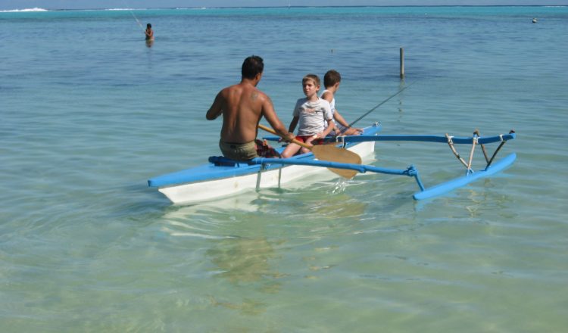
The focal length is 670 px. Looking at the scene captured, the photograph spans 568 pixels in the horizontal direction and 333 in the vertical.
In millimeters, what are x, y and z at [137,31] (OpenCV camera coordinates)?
(-11498, -10607, 52938)

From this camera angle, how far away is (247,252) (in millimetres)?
6121

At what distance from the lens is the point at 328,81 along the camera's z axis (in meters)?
8.95

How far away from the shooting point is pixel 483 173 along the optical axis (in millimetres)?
8359

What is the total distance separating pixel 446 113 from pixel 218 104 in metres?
7.93

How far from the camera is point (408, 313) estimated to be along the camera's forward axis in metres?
4.90

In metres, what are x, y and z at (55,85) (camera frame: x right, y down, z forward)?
(-6.40, -2.26, 18.91)

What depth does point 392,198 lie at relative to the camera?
7801 mm

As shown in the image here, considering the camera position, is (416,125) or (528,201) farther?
(416,125)

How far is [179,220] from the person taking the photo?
7.01m

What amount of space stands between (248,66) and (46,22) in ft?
252

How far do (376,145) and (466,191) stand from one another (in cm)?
300

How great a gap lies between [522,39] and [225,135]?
1290 inches

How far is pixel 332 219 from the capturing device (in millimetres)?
7031

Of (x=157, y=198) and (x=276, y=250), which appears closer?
(x=276, y=250)

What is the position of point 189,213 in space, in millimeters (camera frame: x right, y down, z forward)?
(-1003, 504, 7180)

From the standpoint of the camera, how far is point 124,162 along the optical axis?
971 cm

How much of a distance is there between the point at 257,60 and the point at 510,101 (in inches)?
387

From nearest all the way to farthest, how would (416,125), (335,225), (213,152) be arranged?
(335,225) < (213,152) < (416,125)

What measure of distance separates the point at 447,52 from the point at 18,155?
22738 mm

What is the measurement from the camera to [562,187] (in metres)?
8.08

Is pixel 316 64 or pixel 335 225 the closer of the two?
pixel 335 225

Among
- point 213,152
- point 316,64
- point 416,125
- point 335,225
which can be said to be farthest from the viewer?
point 316,64
